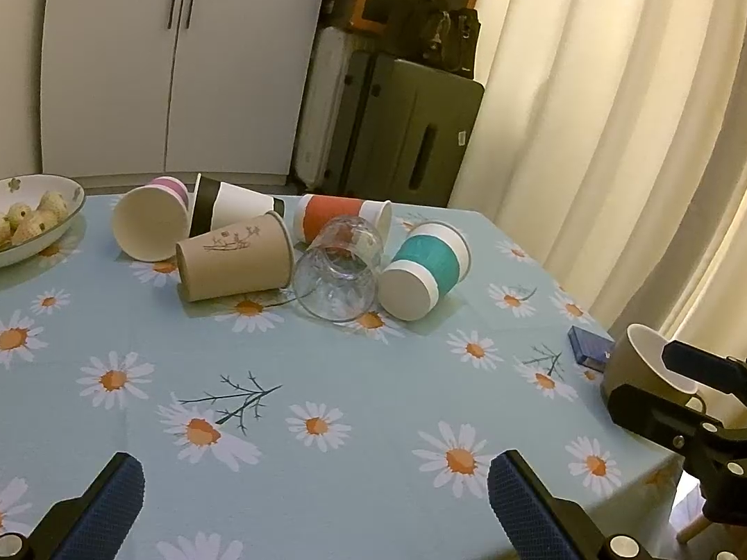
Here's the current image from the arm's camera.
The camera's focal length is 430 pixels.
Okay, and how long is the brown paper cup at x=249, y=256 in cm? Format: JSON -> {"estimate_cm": 9.2}
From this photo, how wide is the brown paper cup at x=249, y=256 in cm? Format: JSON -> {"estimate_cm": 5.5}
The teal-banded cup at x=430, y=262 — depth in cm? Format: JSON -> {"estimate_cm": 36.8}
